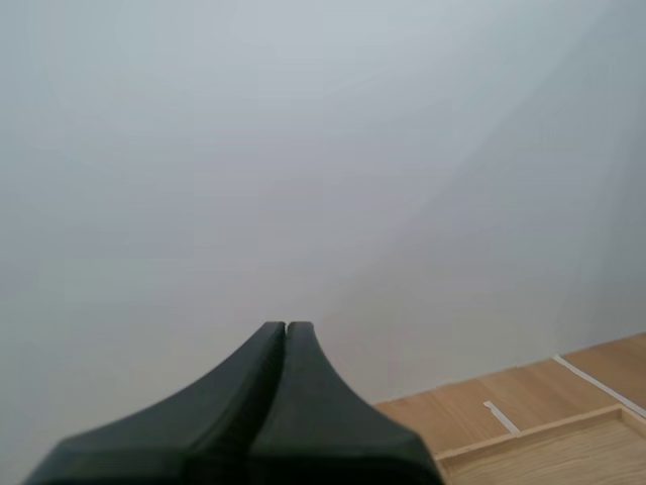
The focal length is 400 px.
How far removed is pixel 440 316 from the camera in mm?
589

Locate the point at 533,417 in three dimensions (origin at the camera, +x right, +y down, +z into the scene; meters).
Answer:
(0.274, 0.242, 0.521)

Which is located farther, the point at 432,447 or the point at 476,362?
the point at 476,362

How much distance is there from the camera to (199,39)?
437 millimetres

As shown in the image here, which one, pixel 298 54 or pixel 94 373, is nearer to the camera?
pixel 298 54

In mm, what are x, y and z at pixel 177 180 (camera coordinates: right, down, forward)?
(-182, -68, 474)

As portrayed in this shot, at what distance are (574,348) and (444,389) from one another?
241 mm

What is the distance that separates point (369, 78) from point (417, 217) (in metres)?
0.194

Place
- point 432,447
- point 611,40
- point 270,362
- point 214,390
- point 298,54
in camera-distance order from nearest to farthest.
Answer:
point 214,390 → point 270,362 → point 298,54 → point 432,447 → point 611,40

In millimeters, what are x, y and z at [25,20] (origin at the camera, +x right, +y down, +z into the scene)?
(-310, -222, 402)

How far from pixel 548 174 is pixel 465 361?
0.308m

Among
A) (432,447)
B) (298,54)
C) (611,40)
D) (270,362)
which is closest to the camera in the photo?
(270,362)

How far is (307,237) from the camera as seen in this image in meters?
0.524

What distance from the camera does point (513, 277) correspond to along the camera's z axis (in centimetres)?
59.9

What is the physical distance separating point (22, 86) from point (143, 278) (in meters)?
0.246

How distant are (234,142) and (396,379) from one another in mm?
412

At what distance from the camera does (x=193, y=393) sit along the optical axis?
0.246 ft

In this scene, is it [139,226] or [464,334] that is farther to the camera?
[464,334]

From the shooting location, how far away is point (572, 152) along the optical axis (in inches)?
22.44

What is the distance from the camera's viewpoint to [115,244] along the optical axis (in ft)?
1.568

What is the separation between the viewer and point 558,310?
2.065 feet

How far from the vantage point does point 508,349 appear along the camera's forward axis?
0.624 m

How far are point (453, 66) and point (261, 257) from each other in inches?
13.76
